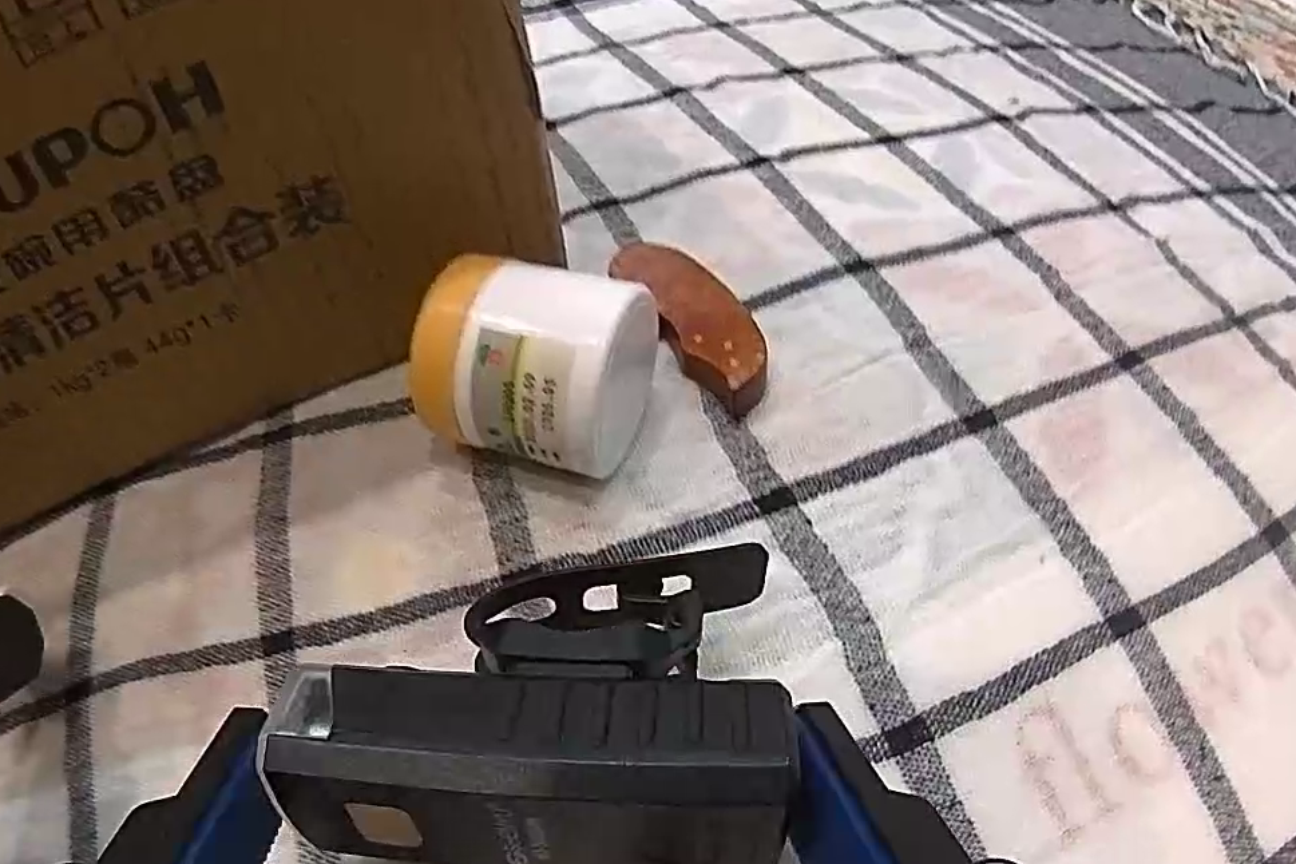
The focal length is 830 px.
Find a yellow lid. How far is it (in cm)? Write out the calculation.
Pixel: (436, 331)
Edge pixels: (427, 426), (469, 254)
Size in the image = √((469 − 427)² + (426 − 254)²) = 177 px
Actual size ≈ 3.6 cm
Depth = focal length × actual size / size in the image = 830 × 3.6 / 177 = 16.9 cm
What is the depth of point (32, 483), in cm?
18.7
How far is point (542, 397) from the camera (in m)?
0.150
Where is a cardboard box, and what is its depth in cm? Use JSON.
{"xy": [125, 150], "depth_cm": 13.6}
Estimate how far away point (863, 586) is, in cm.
14.7
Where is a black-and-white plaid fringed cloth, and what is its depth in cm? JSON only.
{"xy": [1157, 482], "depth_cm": 14.5}
